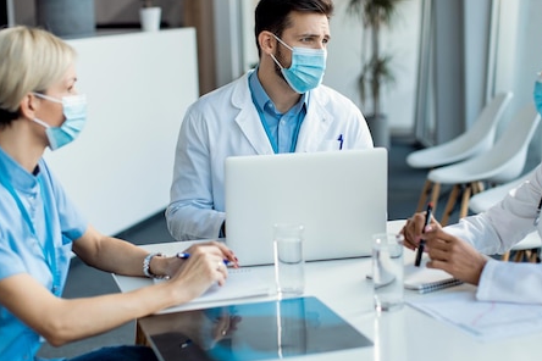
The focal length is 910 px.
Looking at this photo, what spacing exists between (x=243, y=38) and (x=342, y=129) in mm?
6066

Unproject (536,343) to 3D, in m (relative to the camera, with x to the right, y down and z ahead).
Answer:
(0.50, 0.31, 1.71)

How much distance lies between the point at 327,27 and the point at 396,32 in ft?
20.2

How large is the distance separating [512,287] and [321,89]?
1378 millimetres

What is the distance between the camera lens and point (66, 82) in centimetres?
205

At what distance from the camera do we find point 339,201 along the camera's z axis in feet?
7.39

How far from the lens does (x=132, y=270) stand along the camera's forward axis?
2275mm

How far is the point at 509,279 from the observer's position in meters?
1.92

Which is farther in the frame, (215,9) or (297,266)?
(215,9)

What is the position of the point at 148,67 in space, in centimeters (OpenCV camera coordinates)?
(-81, -74, 606)

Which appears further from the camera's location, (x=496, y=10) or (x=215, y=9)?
(x=215, y=9)

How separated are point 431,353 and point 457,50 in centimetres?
626

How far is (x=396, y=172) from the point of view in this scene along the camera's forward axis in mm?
7671

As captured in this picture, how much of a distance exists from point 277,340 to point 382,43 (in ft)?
24.7

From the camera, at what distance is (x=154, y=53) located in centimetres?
616

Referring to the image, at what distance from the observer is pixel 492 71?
690cm

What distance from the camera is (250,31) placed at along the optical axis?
9.12 metres

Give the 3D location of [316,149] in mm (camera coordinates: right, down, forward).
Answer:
(151, -103, 3014)

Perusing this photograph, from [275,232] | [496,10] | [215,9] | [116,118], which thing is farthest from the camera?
[215,9]

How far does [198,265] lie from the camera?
6.64 feet

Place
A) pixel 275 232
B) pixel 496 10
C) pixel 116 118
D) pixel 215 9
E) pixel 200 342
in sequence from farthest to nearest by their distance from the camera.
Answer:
pixel 215 9 → pixel 496 10 → pixel 116 118 → pixel 275 232 → pixel 200 342

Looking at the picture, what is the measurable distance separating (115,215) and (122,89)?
78cm

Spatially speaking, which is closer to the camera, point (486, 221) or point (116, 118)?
point (486, 221)
